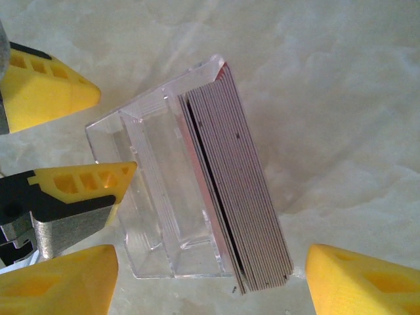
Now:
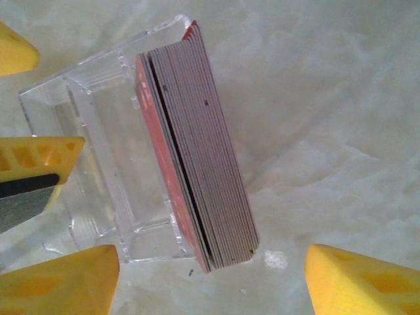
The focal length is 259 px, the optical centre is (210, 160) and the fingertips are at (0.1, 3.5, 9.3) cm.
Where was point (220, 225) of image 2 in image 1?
[253, 249]
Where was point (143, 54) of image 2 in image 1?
[181, 95]
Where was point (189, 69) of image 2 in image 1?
[221, 107]
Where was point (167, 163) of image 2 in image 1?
[204, 189]
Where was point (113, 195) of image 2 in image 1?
[160, 214]
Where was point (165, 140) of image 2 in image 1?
[201, 169]
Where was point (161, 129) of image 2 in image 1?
[198, 160]
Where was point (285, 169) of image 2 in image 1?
[328, 190]
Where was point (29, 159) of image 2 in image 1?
[92, 183]
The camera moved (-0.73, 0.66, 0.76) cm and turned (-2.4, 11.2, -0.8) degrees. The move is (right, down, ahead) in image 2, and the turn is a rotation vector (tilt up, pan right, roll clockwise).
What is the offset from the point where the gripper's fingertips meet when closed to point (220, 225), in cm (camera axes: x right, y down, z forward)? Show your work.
In image 1: (253, 249)
Lens distortion: small
Corrected for the turn = (253, 249) rotated by (2.4, -11.2, 0.8) degrees = (201, 236)
Shift in x = 201 - 220 = -19 px
Pixels from centre = 201 - 210 = -9 px
Depth = (focal length × move right - pixels from centre × move ahead) / shift = (259 × (-0.73) - (-9) × 0.76) / (-19) = (-189.07 - (-6.84)) / (-19) = -182.23 / (-19) = 9.6 cm
Right of the camera = (x - centre x) × depth / focal length = (220 - 210) × 9.6 / 259 = 0.4 cm
Down from the camera = (y - centre y) × depth / focal length = (225 - 160) × 9.6 / 259 = 2.4 cm
Offset = (right, down, depth) - fingertips = (0.4, 2.4, 9.6) - (0.1, 3.5, 9.3) = (0.3, -1.1, 0.3) cm
Between the fingers? maybe
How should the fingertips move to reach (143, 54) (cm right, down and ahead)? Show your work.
In image 1: (181, 95)
Lens distortion: small
Corrected for the turn = (181, 95) rotated by (2.4, -11.2, 0.8) degrees = (128, 79)
Shift in y = 79 - 54 = 25 px
Pixels from centre = 79 - 160 = -81 px
Depth = (focal length × move down - pixels from centre × move ahead) / shift = (259 × 0.66 - (-81) × 0.76) / 25 = (170.94 - (-61.56)) / 25 = 232.5 / 25 = 9.3 cm
Right of the camera = (x - centre x) × depth / focal length = (143 - 210) × 9.3 / 259 = -2.4 cm
Down from the camera = (y - centre y) × depth / focal length = (54 - 160) × 9.3 / 259 = -3.8 cm
Offset = (right, down, depth) - fingertips = (-2.4, -3.8, 9.3) - (0.1, 3.5, 9.3) = (-2.5, -7.3, 0.0) cm
Between the fingers? no
